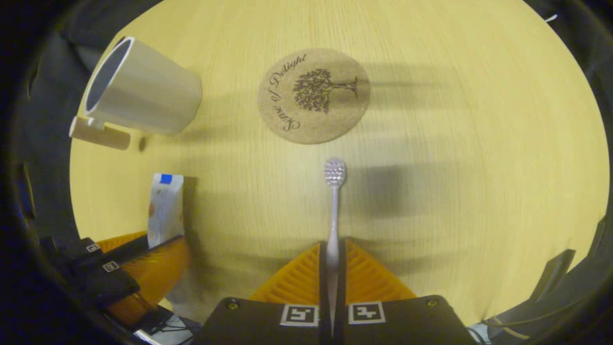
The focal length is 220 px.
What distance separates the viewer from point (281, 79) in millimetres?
170

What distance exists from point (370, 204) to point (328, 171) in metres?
0.043

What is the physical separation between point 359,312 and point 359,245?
9.1 cm

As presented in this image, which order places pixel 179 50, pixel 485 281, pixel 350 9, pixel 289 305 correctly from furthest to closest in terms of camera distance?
pixel 179 50, pixel 350 9, pixel 485 281, pixel 289 305

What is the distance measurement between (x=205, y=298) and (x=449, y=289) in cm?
25.6

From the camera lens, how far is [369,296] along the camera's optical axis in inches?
3.19

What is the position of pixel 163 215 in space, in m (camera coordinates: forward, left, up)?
(0.155, 0.128, -0.044)

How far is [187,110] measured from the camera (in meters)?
0.180

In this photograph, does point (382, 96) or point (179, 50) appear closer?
point (382, 96)

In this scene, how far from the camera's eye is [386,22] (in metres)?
0.153

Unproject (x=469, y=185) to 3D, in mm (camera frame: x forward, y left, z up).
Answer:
(135, -130, -14)

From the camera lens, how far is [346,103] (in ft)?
0.515

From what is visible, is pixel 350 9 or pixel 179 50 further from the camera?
pixel 179 50

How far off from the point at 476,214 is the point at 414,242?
0.062m

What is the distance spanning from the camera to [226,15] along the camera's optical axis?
0.655 ft

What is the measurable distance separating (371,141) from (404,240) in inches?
3.64

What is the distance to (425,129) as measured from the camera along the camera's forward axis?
0.145m

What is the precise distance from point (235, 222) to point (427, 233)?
6.30 inches

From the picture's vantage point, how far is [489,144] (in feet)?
0.427

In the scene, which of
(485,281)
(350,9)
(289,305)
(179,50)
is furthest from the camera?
(179,50)

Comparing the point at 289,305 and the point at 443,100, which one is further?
the point at 443,100

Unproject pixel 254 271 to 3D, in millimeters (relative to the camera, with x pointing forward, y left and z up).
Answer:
(172, 50, -103)

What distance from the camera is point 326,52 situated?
0.535 feet
